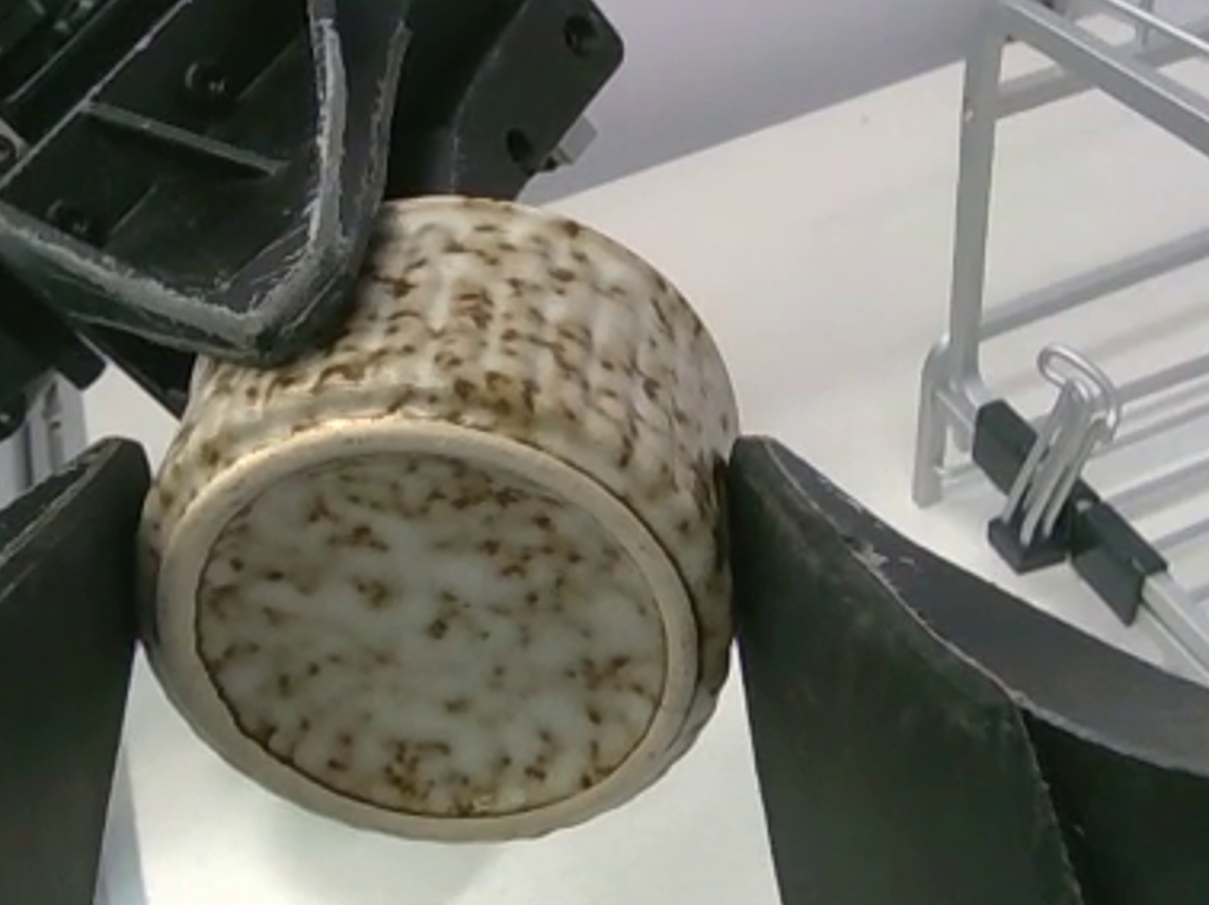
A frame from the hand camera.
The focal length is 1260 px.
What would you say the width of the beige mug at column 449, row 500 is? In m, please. 0.058 m
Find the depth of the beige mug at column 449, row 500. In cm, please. 12.2 cm
